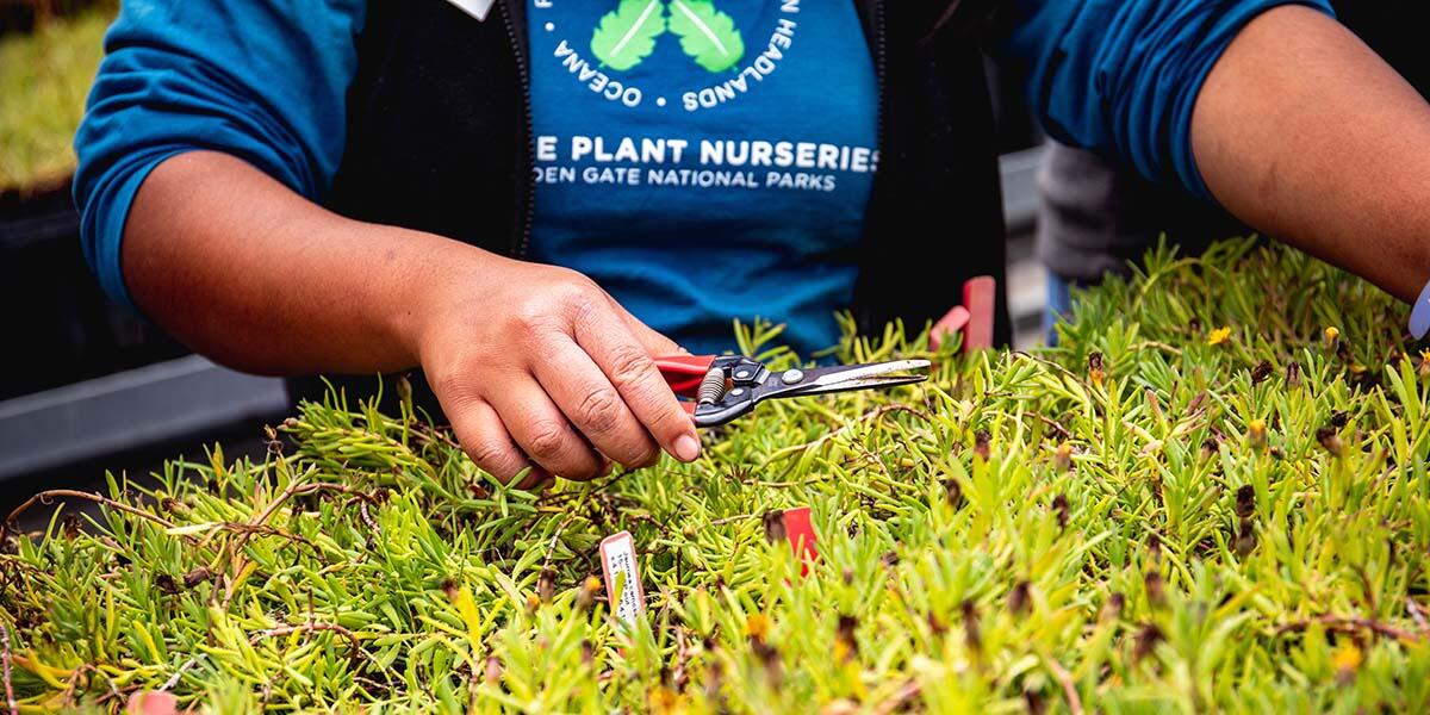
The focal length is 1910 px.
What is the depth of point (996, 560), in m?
0.77
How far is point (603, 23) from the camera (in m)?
1.19
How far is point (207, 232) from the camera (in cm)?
107.7
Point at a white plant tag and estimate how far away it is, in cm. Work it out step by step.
Location: (622, 574)
Endpoints: (614, 534), (630, 622)
Size in pixels = sqrt((630 - 614)**2 + (622 - 534)**2) = 89 px
True size ~ 4.0 cm
Distance from the camera = focal length * true size / size in pixels = 1910 * 4.0 / 89 = 85.8 cm
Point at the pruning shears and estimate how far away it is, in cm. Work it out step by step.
Location: (760, 384)
Endpoints: (672, 386), (927, 374)
Size in pixels = sqrt((927 - 672)**2 + (386 - 374)**2) = 255 px
True size ~ 12.9 cm
Distance from the camera = focal length * true size / size in pixels = 1910 * 12.9 / 255 = 96.6 cm
